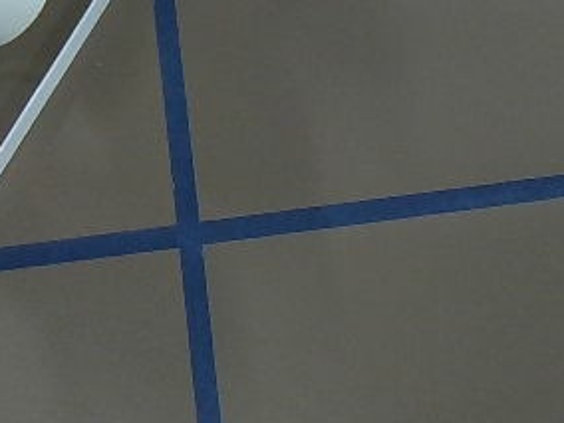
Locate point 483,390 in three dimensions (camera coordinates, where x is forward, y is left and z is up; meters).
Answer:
(0.389, -0.084, -0.074)

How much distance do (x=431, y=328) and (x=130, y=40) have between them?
180 millimetres

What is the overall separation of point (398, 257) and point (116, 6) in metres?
0.165

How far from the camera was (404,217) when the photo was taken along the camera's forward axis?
1.294 ft

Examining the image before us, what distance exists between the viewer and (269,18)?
0.401m

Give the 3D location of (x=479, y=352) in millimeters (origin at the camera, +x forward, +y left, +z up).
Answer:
(389, -83, -59)

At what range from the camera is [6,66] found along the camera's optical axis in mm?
408

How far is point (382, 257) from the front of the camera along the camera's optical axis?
394 millimetres

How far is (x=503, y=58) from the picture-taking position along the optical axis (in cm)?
39.3

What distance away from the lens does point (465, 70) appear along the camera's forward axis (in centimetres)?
39.4

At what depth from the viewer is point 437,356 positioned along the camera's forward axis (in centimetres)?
39.1

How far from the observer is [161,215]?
1.319 feet

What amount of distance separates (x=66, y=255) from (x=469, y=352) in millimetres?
176

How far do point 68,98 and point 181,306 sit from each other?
0.103 meters

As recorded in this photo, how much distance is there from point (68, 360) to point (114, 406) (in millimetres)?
27

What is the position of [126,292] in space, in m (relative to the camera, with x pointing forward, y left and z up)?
(0.402, 0.066, -0.034)

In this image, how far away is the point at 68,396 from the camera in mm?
402

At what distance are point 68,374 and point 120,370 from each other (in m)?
0.022
